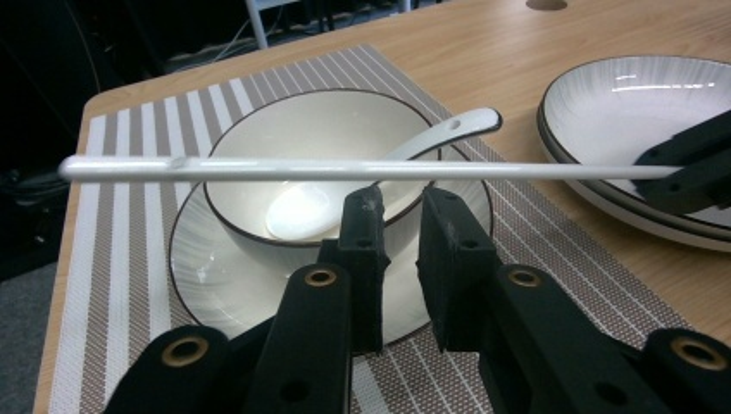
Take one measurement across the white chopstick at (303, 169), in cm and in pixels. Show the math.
Actual size ~ 20.6 cm
Opposite edges: (59, 169), (680, 169)
Size in pixels = 680 - 59 = 621 px
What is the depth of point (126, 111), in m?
0.376
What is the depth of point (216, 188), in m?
0.179
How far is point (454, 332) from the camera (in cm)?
8.0
